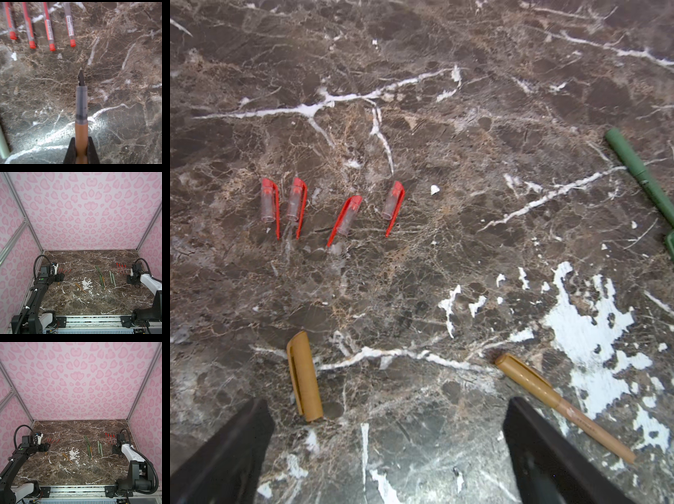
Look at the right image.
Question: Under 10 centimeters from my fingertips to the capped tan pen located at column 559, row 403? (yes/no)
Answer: No.

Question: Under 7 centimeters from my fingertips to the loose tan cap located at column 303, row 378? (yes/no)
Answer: No.

